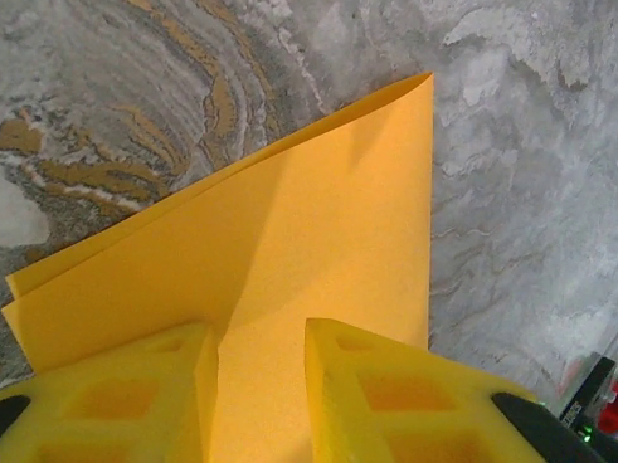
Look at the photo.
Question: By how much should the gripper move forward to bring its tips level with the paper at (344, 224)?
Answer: approximately 0.9 inches

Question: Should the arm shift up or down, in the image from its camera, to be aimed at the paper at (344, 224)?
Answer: up

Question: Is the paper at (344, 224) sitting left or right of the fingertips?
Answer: right

